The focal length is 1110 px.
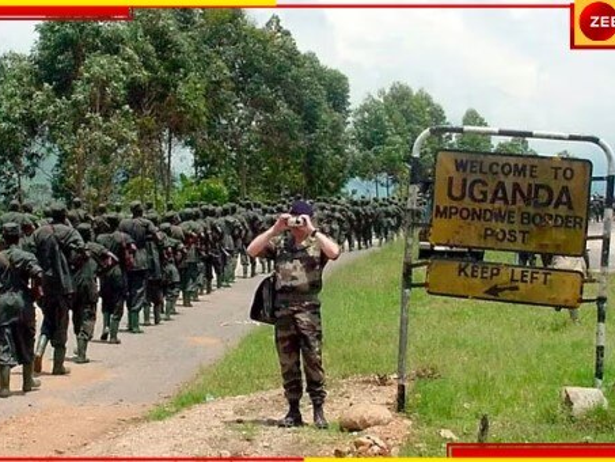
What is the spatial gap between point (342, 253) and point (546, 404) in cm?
1885

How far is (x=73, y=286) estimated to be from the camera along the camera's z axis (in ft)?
36.2

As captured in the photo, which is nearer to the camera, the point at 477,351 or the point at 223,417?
the point at 223,417

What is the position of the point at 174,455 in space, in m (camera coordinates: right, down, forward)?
(-0.76, 1.28, 6.30)

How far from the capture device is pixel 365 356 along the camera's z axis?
9954 millimetres

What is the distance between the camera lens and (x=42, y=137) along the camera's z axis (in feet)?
38.4

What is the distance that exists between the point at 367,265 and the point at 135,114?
31.8ft

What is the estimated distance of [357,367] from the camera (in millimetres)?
9491

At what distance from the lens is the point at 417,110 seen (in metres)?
10.5

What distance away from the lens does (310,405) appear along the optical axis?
26.3 ft

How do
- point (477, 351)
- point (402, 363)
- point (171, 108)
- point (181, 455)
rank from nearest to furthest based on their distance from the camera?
point (181, 455)
point (402, 363)
point (477, 351)
point (171, 108)

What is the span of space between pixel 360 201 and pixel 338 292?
40.8 ft

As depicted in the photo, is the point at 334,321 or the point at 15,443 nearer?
the point at 15,443

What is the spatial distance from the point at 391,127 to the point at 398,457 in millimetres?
6029

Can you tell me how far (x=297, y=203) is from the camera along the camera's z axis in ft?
23.1

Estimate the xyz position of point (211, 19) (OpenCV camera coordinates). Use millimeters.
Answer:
(-754, -1652, 8662)

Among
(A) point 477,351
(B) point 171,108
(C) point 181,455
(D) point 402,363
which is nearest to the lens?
(C) point 181,455

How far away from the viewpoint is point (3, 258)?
30.2ft

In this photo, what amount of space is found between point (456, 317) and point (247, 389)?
189 inches

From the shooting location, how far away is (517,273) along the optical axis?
6.96 m

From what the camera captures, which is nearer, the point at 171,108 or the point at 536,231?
the point at 536,231

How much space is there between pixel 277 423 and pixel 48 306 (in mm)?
4016

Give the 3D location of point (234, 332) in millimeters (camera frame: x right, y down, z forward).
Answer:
(-915, 1263, 13824)
